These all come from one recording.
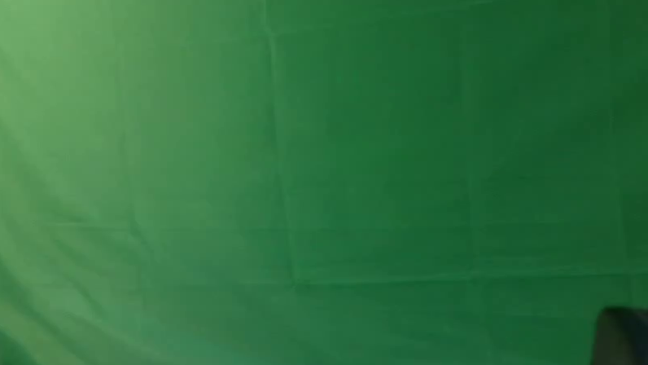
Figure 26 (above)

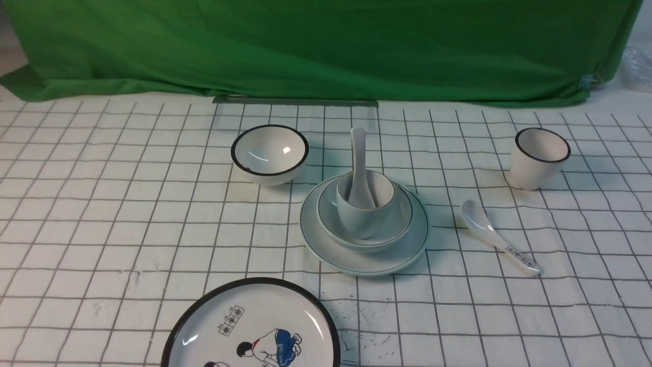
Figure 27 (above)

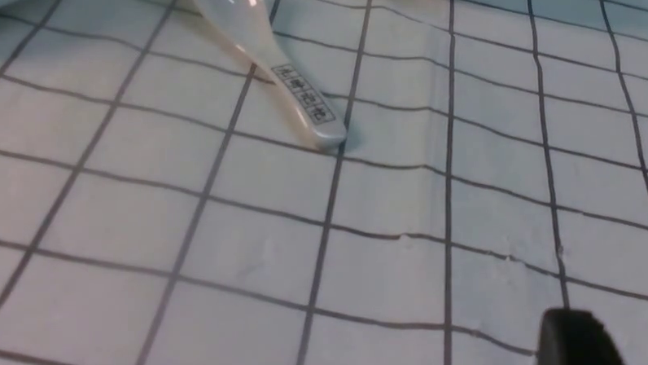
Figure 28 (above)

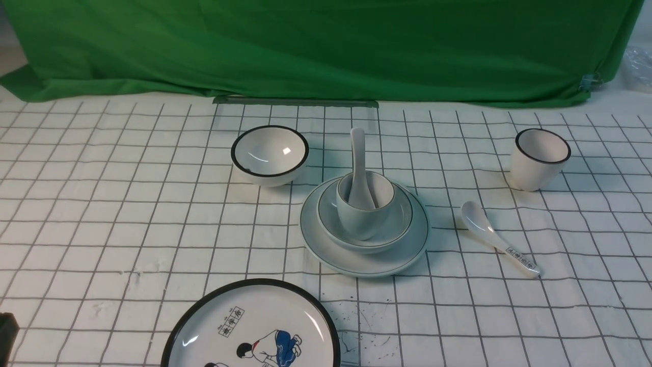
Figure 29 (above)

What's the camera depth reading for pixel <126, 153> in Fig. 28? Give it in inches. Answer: 12 inches
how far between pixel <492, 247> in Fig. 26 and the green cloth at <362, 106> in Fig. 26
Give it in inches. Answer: 7 inches
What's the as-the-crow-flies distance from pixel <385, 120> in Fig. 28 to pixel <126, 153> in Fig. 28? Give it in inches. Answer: 4 inches
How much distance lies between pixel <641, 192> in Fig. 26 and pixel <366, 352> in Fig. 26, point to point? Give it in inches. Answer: 12 inches
